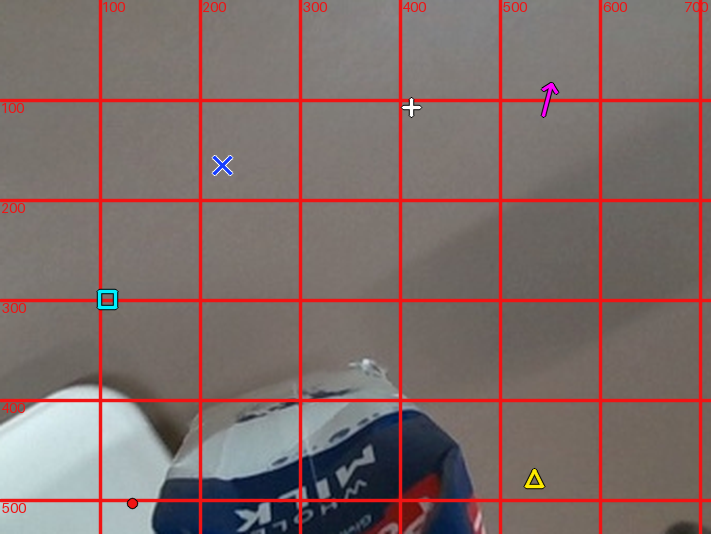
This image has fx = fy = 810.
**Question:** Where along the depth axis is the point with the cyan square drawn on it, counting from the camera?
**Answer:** Close to 427 mm.

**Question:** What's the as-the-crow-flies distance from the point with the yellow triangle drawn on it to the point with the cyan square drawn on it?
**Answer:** Roughly 262 mm in a straight line.

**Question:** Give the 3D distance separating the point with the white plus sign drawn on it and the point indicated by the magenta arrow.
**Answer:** I get 77 mm.

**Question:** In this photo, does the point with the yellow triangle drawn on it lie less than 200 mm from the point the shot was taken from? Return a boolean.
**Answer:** False

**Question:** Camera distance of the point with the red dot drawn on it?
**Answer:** About 435 mm.

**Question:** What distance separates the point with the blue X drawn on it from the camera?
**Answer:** The camera is 424 mm from the point with the blue X drawn on it.

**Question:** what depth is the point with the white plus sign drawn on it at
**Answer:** Roughly 430 mm.

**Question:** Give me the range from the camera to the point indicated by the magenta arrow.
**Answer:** It's roughly 436 mm from the lens.

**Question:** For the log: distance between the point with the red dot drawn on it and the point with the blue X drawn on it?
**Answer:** Straight line: 189 mm.

